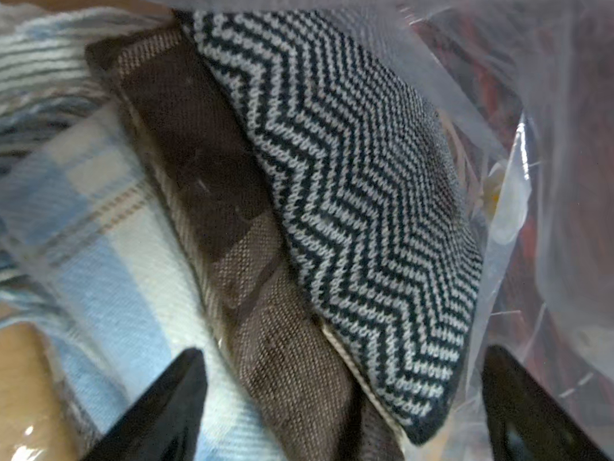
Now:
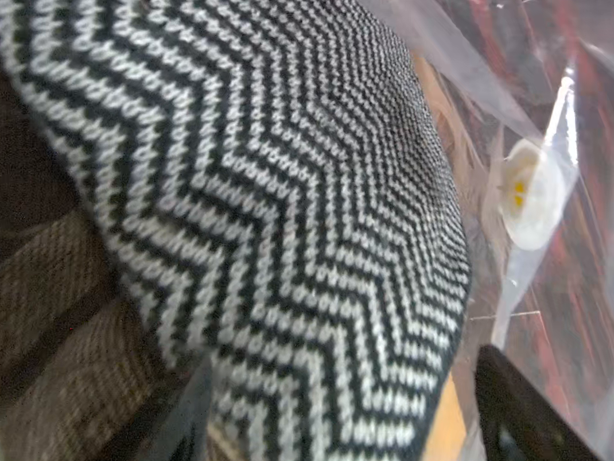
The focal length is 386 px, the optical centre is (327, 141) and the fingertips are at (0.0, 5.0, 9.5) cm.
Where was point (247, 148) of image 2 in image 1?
[362, 173]
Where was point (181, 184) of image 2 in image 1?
[332, 194]
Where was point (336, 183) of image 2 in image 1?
[406, 195]
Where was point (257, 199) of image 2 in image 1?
[368, 205]
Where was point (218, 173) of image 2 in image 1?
[349, 188]
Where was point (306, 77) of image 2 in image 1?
[387, 123]
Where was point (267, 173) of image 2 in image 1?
[372, 188]
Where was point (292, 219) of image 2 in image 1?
[385, 218]
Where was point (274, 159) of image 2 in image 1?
[375, 180]
